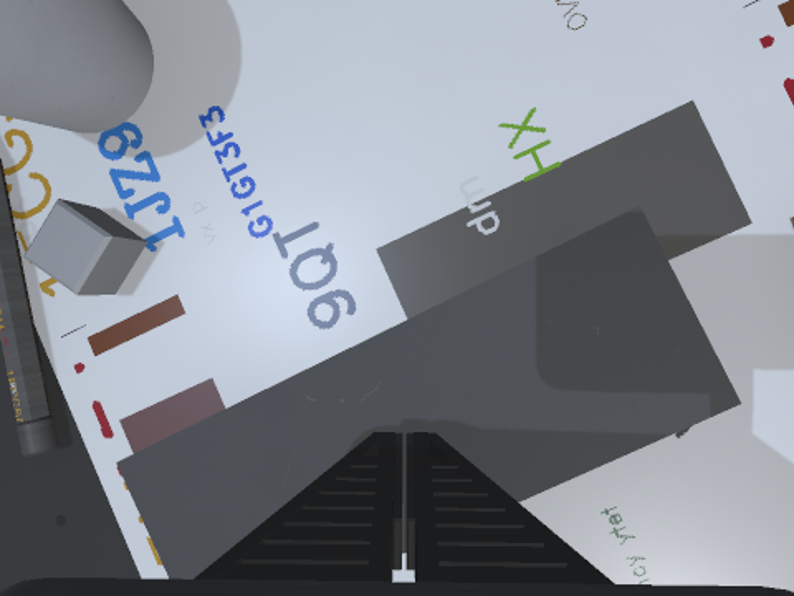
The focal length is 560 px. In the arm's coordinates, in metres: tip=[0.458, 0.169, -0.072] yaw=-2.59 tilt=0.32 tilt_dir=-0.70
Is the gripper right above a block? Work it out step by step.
Block: at (462, 373)
Going straight down, the gripper lands at: (409, 439)
Error right in the picture ≈ 0.012 m
Error up in the picture ≈ 0.016 m
Picture right, in the arm's axes = (cos(yaw), sin(yaw)) = (cos(-2.59), sin(-2.59)) = (-0.852, -0.524)
Picture up, in the arm's axes = (-sin(yaw), cos(yaw)) = (0.524, -0.852)
Move = error right · picture right + error up · picture up = 0.012 · (-0.852, -0.524) + 0.016 · (0.524, -0.852) = (-0.002, -0.020) m
Goal = tip + move = (0.458, 0.169) + (-0.002, -0.020) = (0.456, 0.149) m
Distance to move = √((-0.002)² + (-0.020)²) = 0.02010 m
Lined up (within 0.02 m)? 0.02010 ≥ 0.02, so no
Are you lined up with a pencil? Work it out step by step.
Pencil: at (10, 295)
Going straight down, the gripper lands at: (409, 439)
Error right in the picture ≈ -0.139 m
Error up in the picture ≈ 0.032 m
Picture right, in the arm's axes = (cos(yaw), sin(yaw)) = (cos(-2.59), sin(-2.59)) = (-0.852, -0.524)
Picture up, in the arm's axes = (-sin(yaw), cos(yaw)) = (0.524, -0.852)
Move = error right · picture right + error up · picture up = -0.139 · (-0.852, -0.524) + 0.032 · (0.524, -0.852) = (0.135, 0.046) m
Goal = tip + move = (0.458, 0.169) + (0.135, 0.046) = (0.593, 0.215) m
Distance to move = √(0.135² + 0.046²) = 0.143 m
Lined up (within 0.02 m)? 0.143 ≥ 0.02, so no
